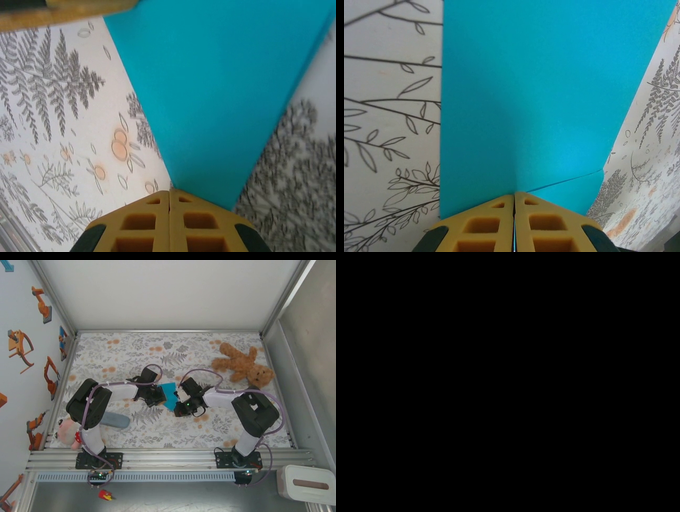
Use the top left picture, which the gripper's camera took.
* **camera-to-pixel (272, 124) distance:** 7 cm
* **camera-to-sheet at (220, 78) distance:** 7 cm
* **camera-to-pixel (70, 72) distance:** 11 cm
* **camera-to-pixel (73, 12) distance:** 6 cm
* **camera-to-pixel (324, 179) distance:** 6 cm
